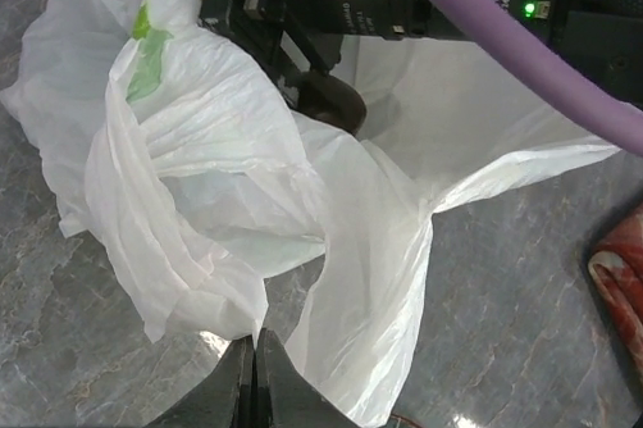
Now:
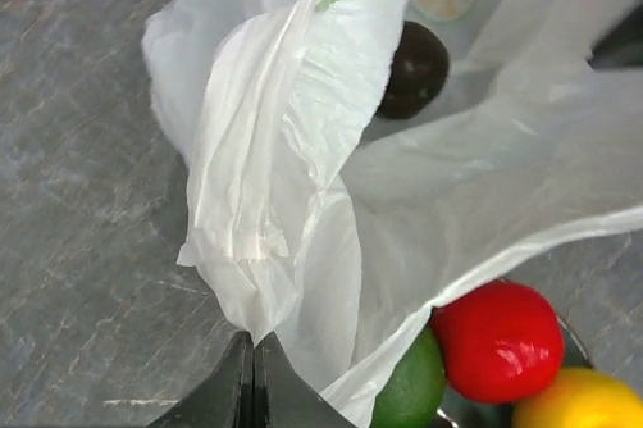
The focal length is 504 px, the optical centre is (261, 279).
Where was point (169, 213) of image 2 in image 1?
[42, 351]
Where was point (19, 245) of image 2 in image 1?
out of view
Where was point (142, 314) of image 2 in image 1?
out of view
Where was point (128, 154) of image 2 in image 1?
out of view
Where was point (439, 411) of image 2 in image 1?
out of view
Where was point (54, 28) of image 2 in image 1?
out of view
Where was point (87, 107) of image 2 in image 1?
out of view
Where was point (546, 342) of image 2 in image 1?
out of view
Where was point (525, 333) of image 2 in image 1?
out of view
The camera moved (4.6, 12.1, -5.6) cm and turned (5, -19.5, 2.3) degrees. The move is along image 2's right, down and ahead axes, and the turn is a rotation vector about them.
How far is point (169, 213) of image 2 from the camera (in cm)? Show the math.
Same point in image 1: (42, 351)
Lens distortion: small
Without the rotation = (42, 351) rotated by (-5, 19.5, -2.3) degrees = (228, 394)
Shift in y = 394 - 213 = 181 px
Pixels from centre = 394 - 279 = 115 px
Depth = (focal length · move down - pixels from centre · move ahead) / shift = (504 · 12.1 - 115 · (-5.6)) / 181 = (6098.4 - (-644)) / 181 = 6742.4 / 181 = 37.3 cm
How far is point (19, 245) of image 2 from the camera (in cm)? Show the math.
Same point in image 1: out of view, so can't triangulate
Depth ≈ 36.2 cm
